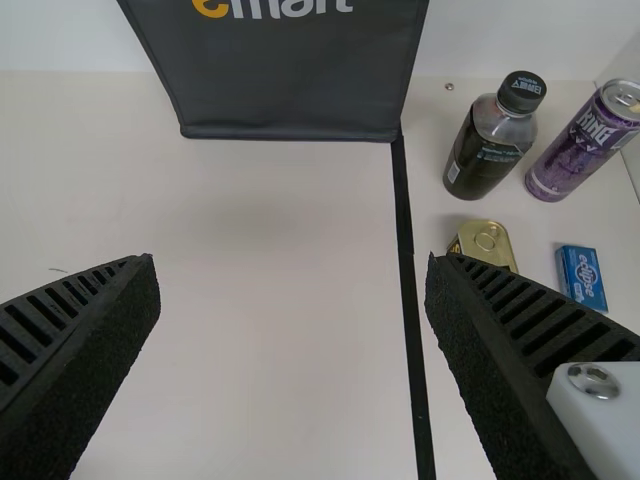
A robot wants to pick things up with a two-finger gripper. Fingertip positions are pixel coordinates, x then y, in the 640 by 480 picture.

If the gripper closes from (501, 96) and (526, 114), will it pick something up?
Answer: No

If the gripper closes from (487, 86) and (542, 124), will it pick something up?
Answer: Yes

